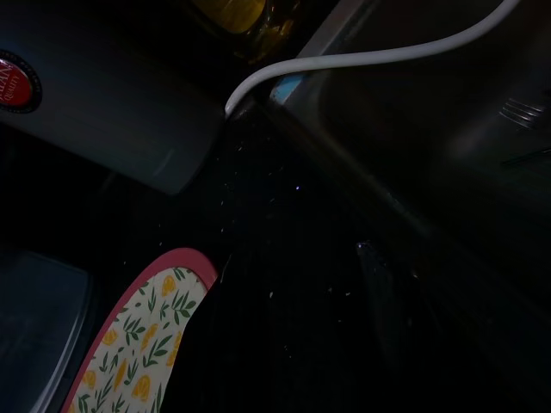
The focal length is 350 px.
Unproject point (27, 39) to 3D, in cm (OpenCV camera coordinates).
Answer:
(-17.8, -11.7, 24.5)

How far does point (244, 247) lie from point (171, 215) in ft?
0.500

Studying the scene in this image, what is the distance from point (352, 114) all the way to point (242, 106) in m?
0.105

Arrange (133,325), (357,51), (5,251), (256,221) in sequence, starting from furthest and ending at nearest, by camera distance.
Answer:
1. (5,251)
2. (357,51)
3. (133,325)
4. (256,221)

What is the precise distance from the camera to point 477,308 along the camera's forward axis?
5.04 inches

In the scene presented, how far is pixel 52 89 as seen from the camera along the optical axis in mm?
261

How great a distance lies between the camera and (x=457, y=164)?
36.9cm

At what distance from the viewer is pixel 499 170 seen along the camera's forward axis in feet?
1.118

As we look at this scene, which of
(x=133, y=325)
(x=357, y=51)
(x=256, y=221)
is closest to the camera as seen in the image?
(x=256, y=221)

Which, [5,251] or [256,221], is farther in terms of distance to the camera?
[5,251]

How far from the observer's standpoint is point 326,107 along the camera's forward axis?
0.999 feet

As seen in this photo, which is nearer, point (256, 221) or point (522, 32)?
point (256, 221)

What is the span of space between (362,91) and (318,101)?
1.78 inches

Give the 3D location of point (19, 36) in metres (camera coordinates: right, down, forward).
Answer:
(-0.182, -0.117, 0.243)

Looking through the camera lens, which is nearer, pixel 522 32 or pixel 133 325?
pixel 133 325

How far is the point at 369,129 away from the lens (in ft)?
1.054

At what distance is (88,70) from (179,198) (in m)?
0.136

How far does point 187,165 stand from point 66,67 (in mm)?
119

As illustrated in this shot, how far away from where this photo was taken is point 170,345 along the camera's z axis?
0.217m

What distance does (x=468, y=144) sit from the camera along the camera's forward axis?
14.47 inches

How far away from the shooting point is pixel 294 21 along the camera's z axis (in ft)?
1.111

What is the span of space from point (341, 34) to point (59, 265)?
1.308ft

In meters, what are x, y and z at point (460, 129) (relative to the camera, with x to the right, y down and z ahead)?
(0.189, -0.079, 0.366)
